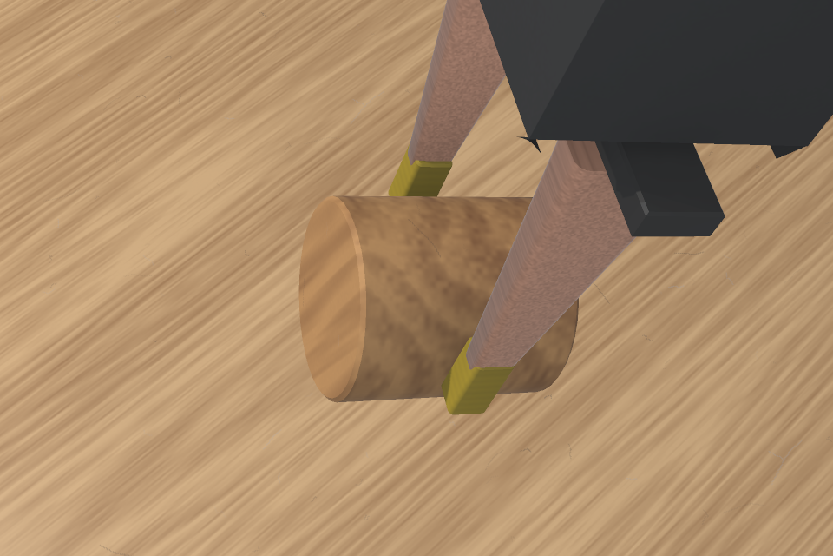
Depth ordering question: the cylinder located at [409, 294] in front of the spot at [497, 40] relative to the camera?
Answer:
no
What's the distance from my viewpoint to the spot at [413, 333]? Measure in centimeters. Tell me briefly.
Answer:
27.0 centimetres.
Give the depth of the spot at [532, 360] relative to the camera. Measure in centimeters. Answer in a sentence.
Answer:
Its depth is about 28.3 centimetres.
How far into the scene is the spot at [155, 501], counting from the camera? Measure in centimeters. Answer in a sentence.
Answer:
The depth is 45.2 centimetres.
